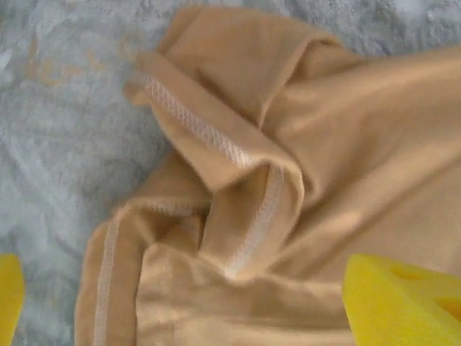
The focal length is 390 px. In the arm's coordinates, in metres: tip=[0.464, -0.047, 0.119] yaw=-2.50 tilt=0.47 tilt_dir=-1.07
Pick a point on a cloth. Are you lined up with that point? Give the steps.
Cloth: pixel (318, 153)
Where the gripper would land: (169, 212)
Error right in the image ≈ 0.062 m
Error up in the image ≈ 0.026 m
Image right, in the arm's axes = (cos(yaw), sin(yaw)) = (cos(-2.50), sin(-2.50)) = (-0.801, -0.598)
Image up, in the arm's axes = (-sin(yaw), cos(yaw)) = (0.598, -0.801)
Move = error right * image right + error up * image up = 0.062 * (-0.801, -0.598) + 0.026 * (0.598, -0.801) = (-0.034, -0.058) m
Goal = tip + move = (0.464, -0.047) + (-0.034, -0.058) = (0.430, -0.105) m
Distance to move = sqrt((-0.034)^2 + (-0.058)^2) = 0.067 m
Lined up (within 0.02 m)? 0.067 >= 0.02, so no
